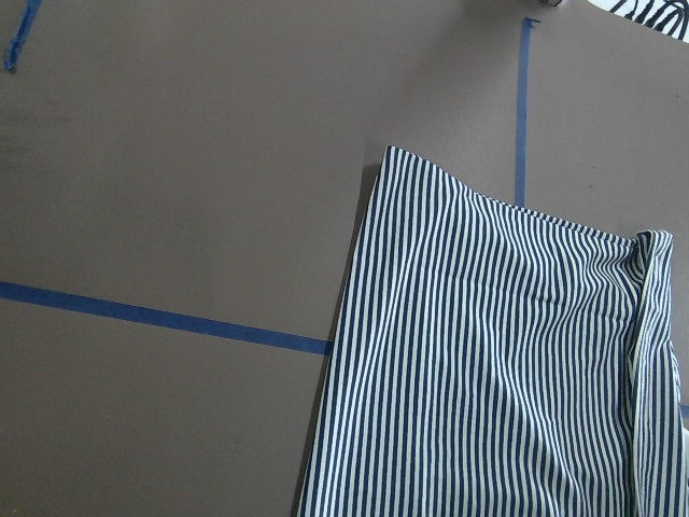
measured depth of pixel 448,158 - 42.0 centimeters
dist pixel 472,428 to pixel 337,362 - 10.8 centimeters
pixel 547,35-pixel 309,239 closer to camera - pixel 309,239
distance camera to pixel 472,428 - 35.6 centimeters
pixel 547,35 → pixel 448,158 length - 18.8 centimeters
